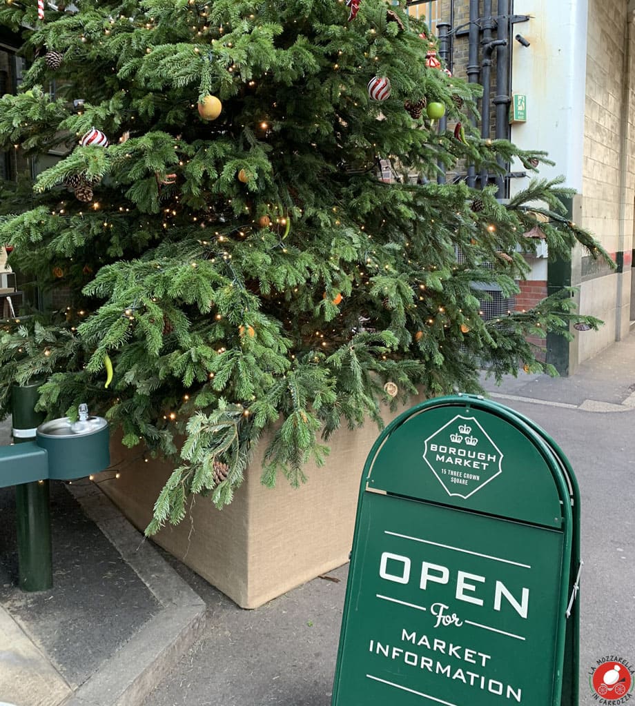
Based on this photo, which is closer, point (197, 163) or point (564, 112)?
point (197, 163)

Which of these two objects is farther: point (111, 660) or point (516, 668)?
point (111, 660)

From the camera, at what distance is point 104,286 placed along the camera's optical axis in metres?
3.22

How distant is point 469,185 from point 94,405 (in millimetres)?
7613

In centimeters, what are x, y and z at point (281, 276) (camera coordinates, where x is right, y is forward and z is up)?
(-18, 330, 37)

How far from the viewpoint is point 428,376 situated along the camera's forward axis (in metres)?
4.24

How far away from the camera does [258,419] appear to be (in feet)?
10.2

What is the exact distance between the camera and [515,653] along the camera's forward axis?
2260 mm

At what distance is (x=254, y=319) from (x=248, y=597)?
1.58 metres

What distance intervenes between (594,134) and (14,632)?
33.8ft

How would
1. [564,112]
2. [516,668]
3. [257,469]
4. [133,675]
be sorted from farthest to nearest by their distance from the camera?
[564,112], [257,469], [133,675], [516,668]

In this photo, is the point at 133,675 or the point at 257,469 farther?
the point at 257,469

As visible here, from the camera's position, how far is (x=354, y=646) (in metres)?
2.53

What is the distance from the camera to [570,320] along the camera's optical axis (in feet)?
14.5

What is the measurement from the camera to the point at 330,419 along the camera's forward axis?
360 centimetres

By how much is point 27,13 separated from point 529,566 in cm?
395

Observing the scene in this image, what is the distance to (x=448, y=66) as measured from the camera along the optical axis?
34.2ft

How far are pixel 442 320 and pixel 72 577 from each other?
2600 millimetres

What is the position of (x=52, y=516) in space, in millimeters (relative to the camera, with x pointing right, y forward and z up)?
(-1843, 4750, -1134)

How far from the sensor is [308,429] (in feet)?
10.3

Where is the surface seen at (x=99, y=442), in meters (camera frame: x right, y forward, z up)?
(-1.04, 3.25, -0.43)

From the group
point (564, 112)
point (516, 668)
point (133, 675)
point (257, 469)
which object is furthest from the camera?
point (564, 112)

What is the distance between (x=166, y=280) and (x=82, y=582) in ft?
6.26
